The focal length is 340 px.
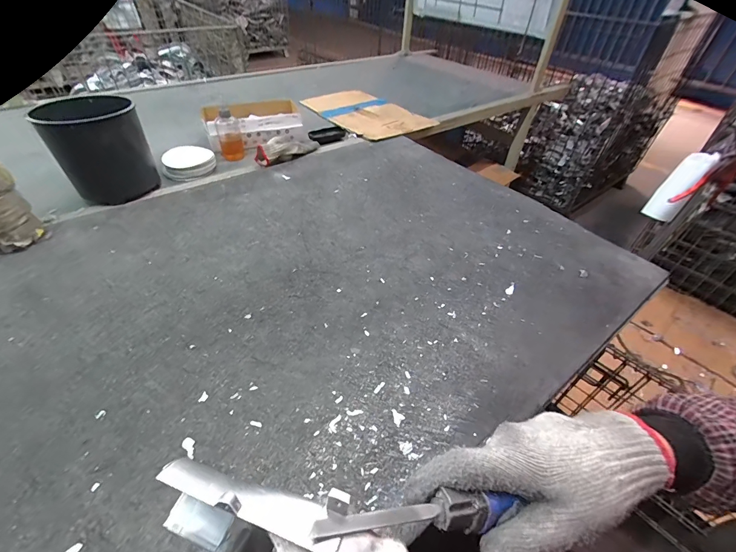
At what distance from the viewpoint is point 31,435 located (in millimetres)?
388

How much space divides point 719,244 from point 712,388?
65.5 cm

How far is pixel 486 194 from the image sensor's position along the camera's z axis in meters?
0.84

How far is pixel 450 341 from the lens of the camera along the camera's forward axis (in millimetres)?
511

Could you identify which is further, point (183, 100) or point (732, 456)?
point (183, 100)

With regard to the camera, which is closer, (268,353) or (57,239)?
(268,353)

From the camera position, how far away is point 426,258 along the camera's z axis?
25.41 inches

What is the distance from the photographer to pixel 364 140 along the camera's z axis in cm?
104.0

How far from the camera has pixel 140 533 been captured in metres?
0.33

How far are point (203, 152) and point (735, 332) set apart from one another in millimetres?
2069

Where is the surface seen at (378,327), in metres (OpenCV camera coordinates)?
(0.016, 0.079, 0.521)

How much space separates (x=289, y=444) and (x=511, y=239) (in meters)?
0.56

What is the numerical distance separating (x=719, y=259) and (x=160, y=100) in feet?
7.67

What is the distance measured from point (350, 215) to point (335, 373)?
38.5 cm

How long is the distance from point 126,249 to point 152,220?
8.8 centimetres

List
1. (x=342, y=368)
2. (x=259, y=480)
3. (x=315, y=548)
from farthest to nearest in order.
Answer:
(x=342, y=368)
(x=259, y=480)
(x=315, y=548)

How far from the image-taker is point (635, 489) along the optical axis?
234 mm

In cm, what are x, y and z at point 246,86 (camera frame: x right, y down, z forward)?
(-48.0, -74.7, 134.6)

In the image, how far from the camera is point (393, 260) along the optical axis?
63.8 centimetres

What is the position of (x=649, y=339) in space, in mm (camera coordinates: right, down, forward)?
(1114, 250, 1351)

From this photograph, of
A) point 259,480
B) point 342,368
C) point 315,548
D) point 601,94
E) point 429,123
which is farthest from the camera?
point 601,94

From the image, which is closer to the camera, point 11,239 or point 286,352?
point 286,352

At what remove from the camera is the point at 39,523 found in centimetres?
32.7
